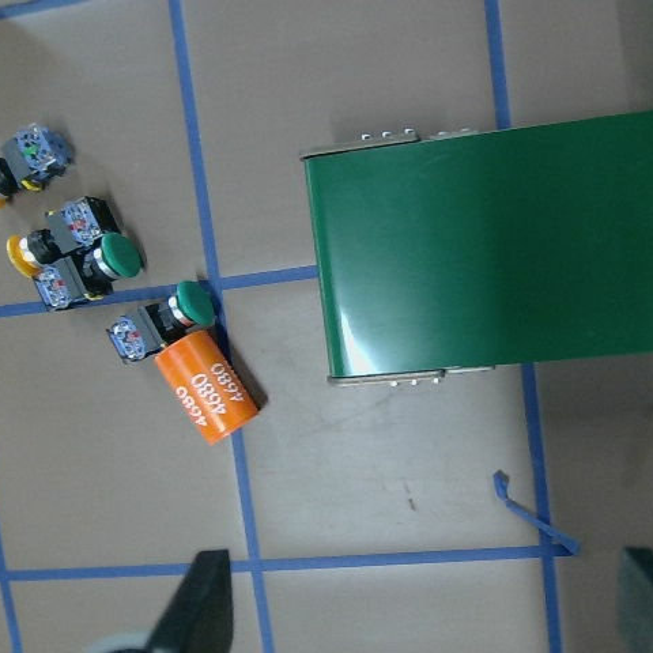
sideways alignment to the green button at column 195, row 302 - left by 0.15 m
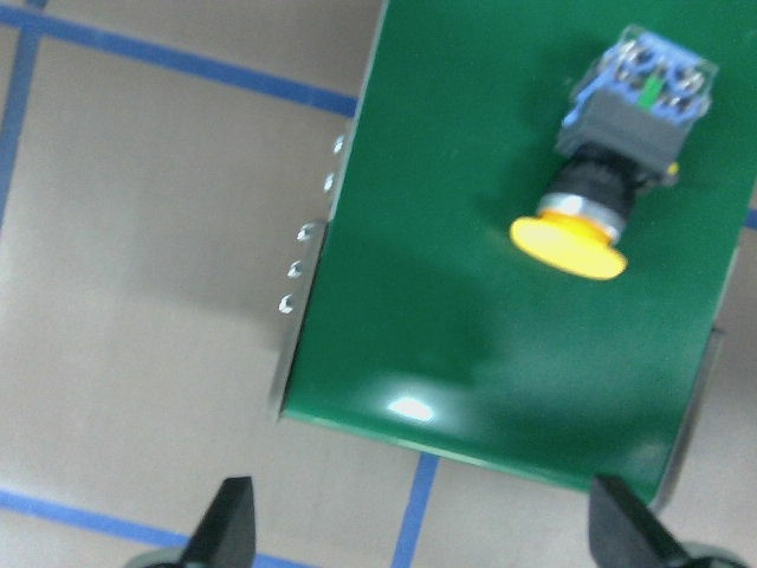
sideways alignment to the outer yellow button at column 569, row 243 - right by 0.06 m
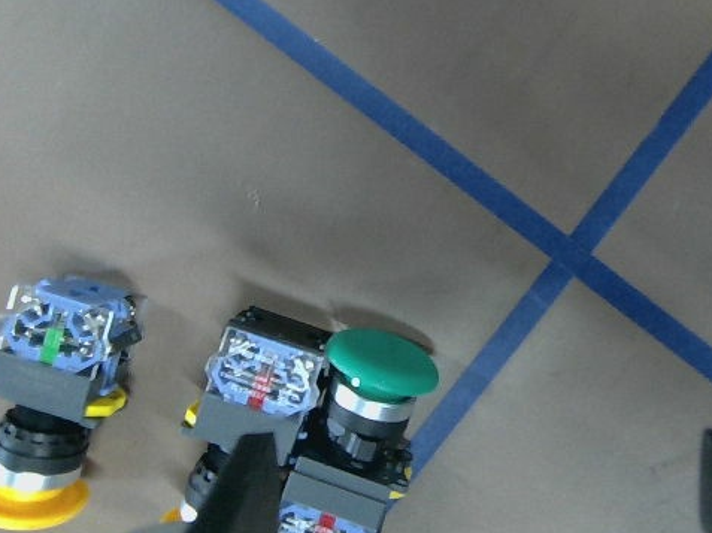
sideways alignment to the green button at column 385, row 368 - left by 0.03 m
